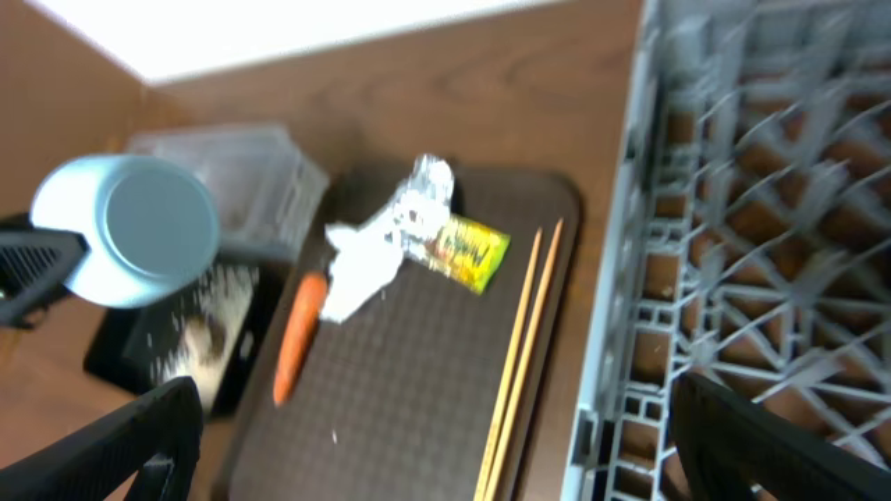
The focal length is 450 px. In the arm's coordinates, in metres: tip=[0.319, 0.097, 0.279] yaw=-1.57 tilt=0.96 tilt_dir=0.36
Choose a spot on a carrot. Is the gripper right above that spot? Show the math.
Carrot: pixel (313, 285)
Where the gripper would land: (603, 449)
Gap right in the picture ≈ -0.277 m
Gap up in the picture ≈ 0.160 m
Picture right, in the arm's axes = (cos(yaw), sin(yaw)) = (cos(-1.57), sin(-1.57)) = (0.001, -1.000)
Picture up, in the arm's axes = (-sin(yaw), cos(yaw)) = (1.000, 0.001)
Move = gap right × picture right + gap up × picture up = -0.277 × (0.001, -1.000) + 0.160 × (1.000, 0.001) = (0.160, 0.277) m
Goal = tip + move = (0.319, 0.097) + (0.160, 0.277) = (0.479, 0.374) m
Distance to move = √(0.160² + 0.277²) = 0.320 m
Lined up (within 0.02 m)? 0.320 ≥ 0.02, so no
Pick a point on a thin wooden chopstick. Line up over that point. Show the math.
Thin wooden chopstick: pixel (554, 241)
Where the gripper would land: (603, 449)
Gap right in the picture ≈ -0.026 m
Gap up in the picture ≈ 0.169 m
Picture right, in the arm's axes = (cos(yaw), sin(yaw)) = (cos(-1.57), sin(-1.57)) = (0.001, -1.000)
Picture up, in the arm's axes = (-sin(yaw), cos(yaw)) = (1.000, 0.001)
Move = gap right × picture right + gap up × picture up = -0.026 × (0.001, -1.000) + 0.169 × (1.000, 0.001) = (0.169, 0.026) m
Goal = tip + move = (0.319, 0.097) + (0.169, 0.026) = (0.488, 0.123) m
Distance to move = √(0.169² + 0.026²) = 0.171 m
Lined up before moving (within 0.02 m)? 0.171 ≥ 0.02, so no
